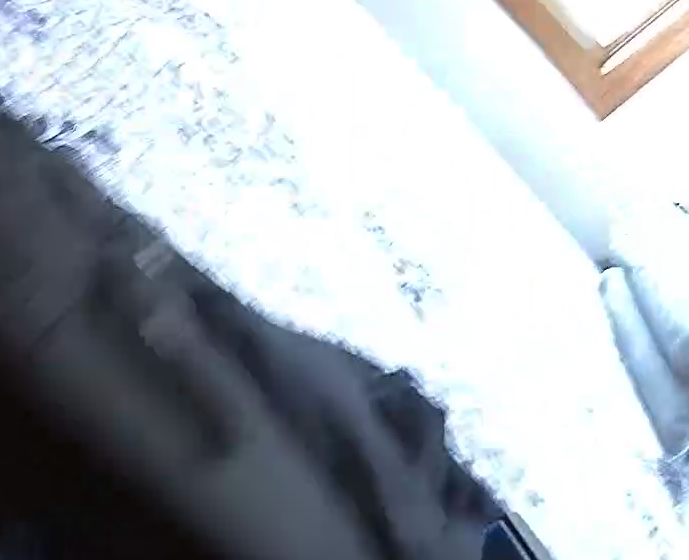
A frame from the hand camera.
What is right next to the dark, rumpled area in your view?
A bright white, speckled surface is right next to it.

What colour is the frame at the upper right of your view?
Brown, like wood

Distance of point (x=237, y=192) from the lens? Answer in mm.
468 millimeters.

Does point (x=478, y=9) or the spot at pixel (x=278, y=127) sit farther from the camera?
Point (x=478, y=9).

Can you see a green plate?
No, there isn't one.

